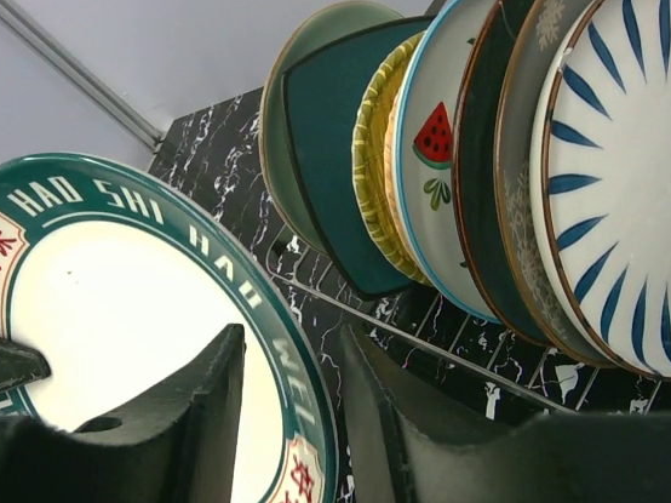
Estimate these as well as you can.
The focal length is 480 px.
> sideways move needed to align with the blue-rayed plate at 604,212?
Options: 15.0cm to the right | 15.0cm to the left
15.0cm to the right
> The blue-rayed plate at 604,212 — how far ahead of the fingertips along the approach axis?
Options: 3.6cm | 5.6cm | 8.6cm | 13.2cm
8.6cm
